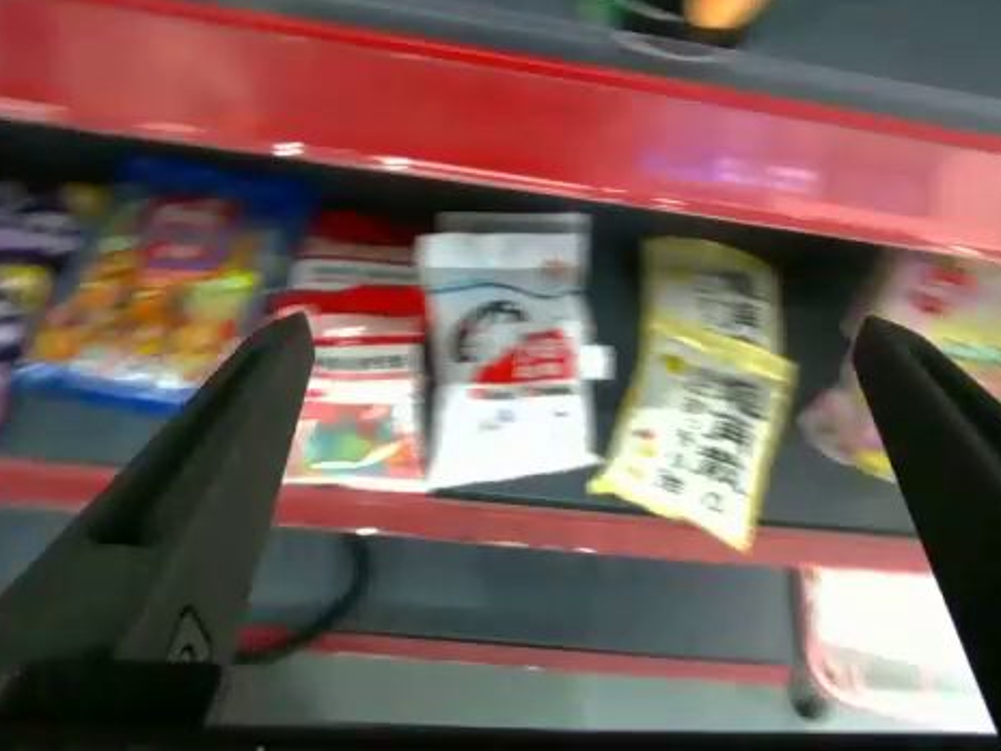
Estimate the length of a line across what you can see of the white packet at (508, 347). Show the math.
True span ≈ 13.1 cm
Edge pixels: (431, 351), (584, 345)
Span in the image = √((584 − 431)² + (351 − 345)²) = 153 px
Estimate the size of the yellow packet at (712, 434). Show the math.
True span ≈ 13.8 cm
Edge pixels: (624, 403), (772, 456)
Span in the image = √((772 − 624)² + (456 − 403)²) = 157 px
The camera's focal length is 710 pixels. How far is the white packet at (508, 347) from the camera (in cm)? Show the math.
Distance from the camera = focal length × true span / span in the image = 710 × 13.1 / 153 = 60.8 cm
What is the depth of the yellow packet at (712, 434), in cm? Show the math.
Distance from the camera = focal length × true span / span in the image = 710 × 13.8 / 157 = 62.4 cm
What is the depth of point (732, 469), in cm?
60.5
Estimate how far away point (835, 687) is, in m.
0.90
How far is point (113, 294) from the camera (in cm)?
57.8
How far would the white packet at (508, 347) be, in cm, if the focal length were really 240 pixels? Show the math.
Distance from the camera = focal length × true span / span in the image = 240 × 13.1 / 153 = 20.5 cm
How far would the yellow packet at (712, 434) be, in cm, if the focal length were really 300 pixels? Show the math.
Distance from the camera = focal length × true span / span in the image = 300 × 13.8 / 157 = 26.4 cm
